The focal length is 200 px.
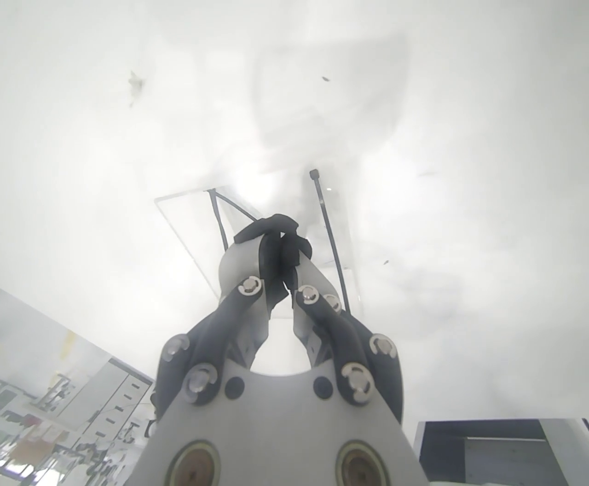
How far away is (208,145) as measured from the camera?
0.423 ft

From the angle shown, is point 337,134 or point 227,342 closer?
point 227,342

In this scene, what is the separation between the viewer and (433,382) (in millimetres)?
200

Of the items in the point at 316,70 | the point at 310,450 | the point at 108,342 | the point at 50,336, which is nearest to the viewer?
the point at 310,450

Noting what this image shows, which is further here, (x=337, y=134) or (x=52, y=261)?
(x=52, y=261)

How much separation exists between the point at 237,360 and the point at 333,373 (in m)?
0.033

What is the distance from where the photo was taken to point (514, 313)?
0.446ft

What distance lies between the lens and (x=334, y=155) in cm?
11.3

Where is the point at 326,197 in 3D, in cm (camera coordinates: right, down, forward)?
(2.7, -2.7, 12.7)

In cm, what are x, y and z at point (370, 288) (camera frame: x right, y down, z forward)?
(6.7, 3.6, 15.7)

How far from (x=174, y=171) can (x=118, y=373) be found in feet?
11.907

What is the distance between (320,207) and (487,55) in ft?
0.300

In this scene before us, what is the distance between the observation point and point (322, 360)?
0.071 metres

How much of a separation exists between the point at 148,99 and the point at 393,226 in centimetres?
16.7

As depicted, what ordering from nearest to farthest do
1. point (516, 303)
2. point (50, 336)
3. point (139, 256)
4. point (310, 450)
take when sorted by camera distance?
point (310, 450), point (516, 303), point (139, 256), point (50, 336)

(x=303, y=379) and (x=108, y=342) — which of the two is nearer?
(x=303, y=379)

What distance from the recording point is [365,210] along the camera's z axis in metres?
0.125

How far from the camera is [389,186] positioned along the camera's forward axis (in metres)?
0.115

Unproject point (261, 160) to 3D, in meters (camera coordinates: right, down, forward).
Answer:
(-0.014, -0.050, 0.125)

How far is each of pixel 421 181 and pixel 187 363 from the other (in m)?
0.134

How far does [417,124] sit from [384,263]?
8.4 centimetres

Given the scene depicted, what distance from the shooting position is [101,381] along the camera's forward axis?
8.043ft

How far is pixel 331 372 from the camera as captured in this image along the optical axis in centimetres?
6.8
